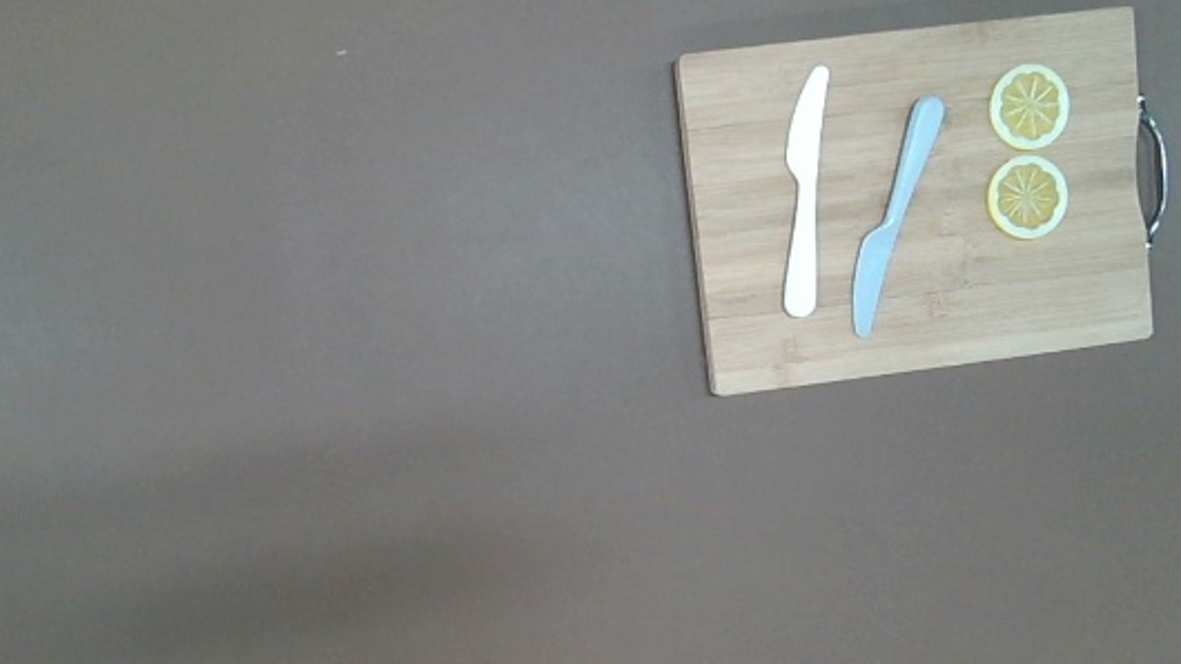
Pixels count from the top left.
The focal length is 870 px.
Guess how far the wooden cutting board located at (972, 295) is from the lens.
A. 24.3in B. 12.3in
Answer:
A
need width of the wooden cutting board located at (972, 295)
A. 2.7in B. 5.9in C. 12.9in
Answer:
C
